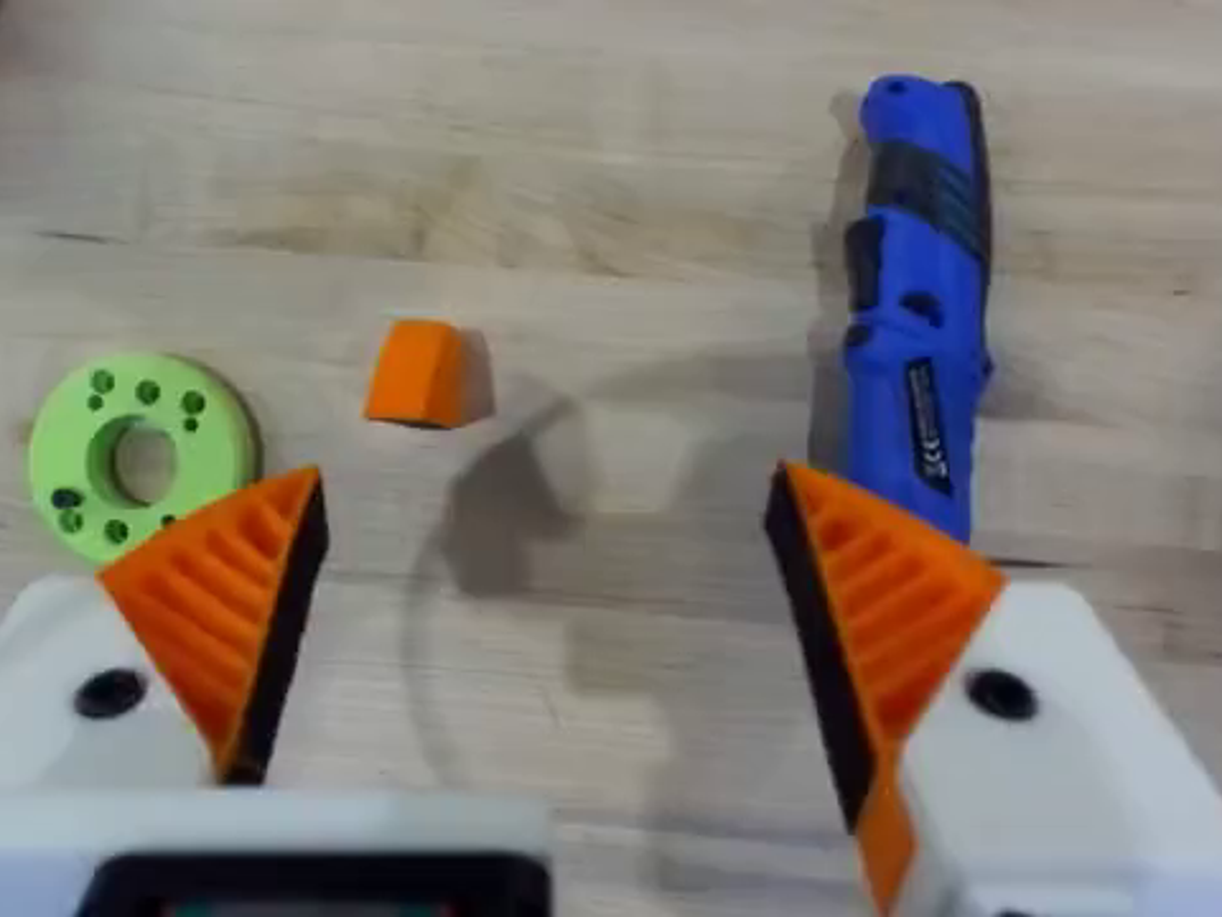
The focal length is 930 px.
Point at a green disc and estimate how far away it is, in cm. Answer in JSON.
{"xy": [128, 390], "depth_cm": 37.4}
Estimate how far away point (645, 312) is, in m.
0.386
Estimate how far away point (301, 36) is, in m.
0.394
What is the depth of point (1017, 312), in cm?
37.8
